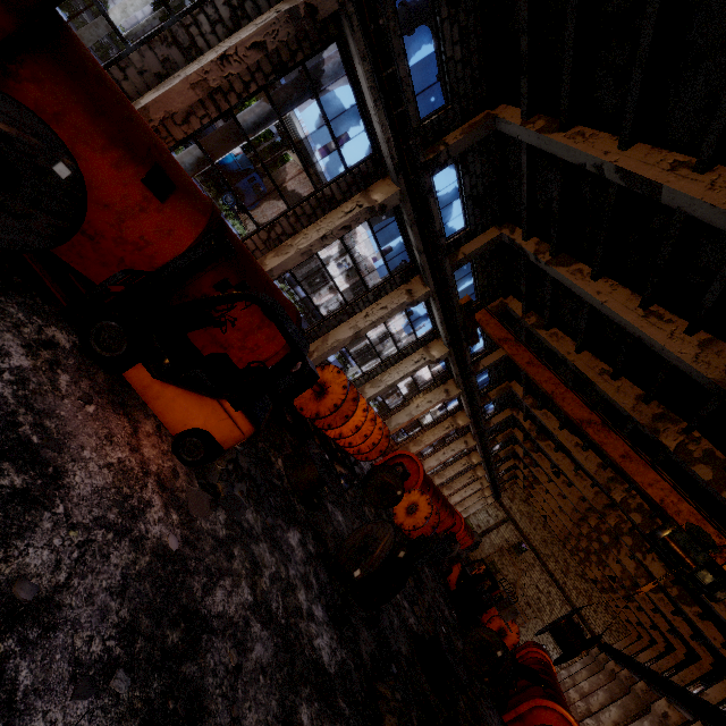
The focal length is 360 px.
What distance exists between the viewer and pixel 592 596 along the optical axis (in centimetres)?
3847

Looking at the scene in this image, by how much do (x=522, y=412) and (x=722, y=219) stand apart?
2289cm

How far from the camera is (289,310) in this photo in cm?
851

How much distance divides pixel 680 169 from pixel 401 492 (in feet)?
41.1

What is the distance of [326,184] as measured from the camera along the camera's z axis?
35.1 ft

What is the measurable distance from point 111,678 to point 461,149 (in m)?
13.2

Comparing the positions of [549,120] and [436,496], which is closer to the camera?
[549,120]

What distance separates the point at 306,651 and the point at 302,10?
37.1 feet

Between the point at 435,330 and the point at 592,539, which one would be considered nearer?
the point at 435,330

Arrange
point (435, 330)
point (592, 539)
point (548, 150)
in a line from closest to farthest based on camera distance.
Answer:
point (548, 150), point (435, 330), point (592, 539)

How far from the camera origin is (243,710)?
3865 mm

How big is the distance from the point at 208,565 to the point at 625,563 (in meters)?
30.9

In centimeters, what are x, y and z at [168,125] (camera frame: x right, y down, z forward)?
(-442, -540, 824)

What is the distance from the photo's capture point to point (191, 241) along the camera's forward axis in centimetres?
601

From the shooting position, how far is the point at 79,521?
3.38 meters

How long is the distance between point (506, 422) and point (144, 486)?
101ft

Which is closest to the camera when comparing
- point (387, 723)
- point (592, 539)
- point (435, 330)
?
point (387, 723)

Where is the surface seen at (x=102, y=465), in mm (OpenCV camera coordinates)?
(-2862, 1128, 3990)

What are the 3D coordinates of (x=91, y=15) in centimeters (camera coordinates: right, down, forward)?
(-1831, -2344, 2447)

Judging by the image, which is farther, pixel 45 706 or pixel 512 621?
pixel 512 621

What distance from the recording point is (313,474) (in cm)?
866

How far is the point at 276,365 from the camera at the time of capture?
20.5ft

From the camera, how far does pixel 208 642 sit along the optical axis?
3910 millimetres
